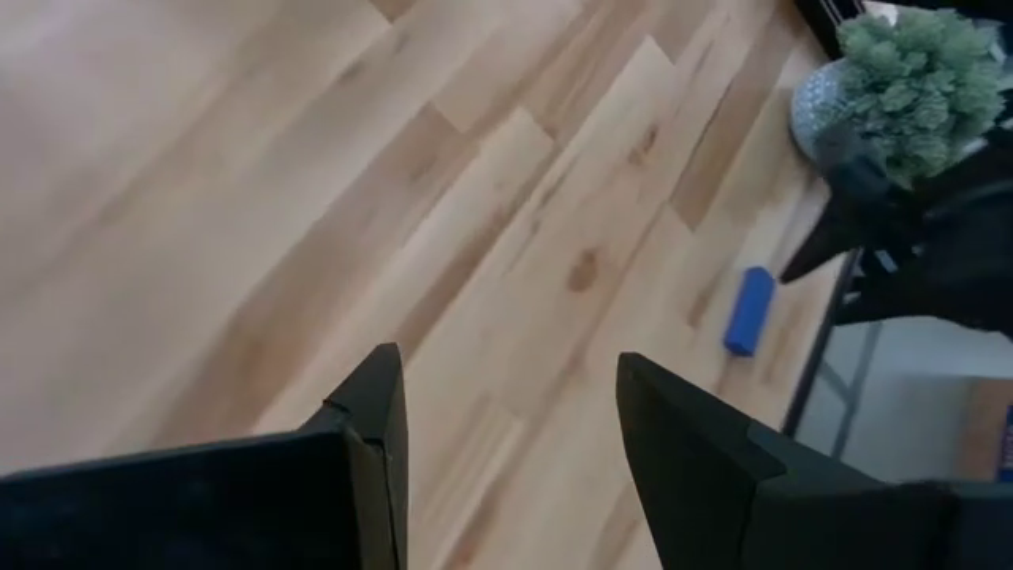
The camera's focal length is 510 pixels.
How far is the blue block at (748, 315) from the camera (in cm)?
45.3
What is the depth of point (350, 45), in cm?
29.0
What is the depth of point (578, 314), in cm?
35.6
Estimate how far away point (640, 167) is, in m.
0.395
